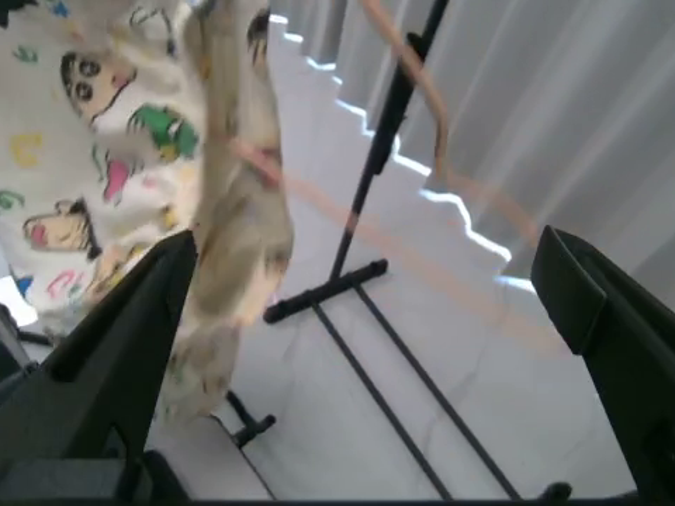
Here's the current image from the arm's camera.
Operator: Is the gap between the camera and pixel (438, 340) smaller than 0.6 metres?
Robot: No
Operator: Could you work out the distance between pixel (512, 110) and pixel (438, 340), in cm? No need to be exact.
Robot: Best guess: 70 centimetres.
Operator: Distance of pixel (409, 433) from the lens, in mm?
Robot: Roughly 1099 millimetres.
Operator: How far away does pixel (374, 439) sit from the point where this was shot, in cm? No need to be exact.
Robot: Maybe 107 centimetres.
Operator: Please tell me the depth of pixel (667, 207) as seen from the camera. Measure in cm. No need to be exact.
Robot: I'd estimate 106 centimetres.
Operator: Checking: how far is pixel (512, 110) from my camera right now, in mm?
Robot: I'd say 1315 millimetres.
